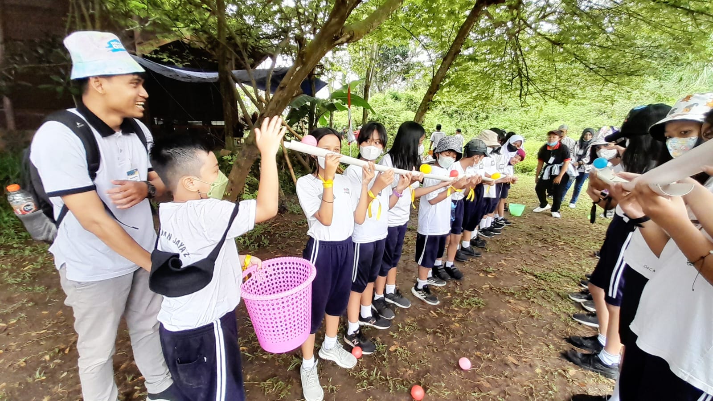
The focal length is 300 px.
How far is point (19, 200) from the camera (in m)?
1.48
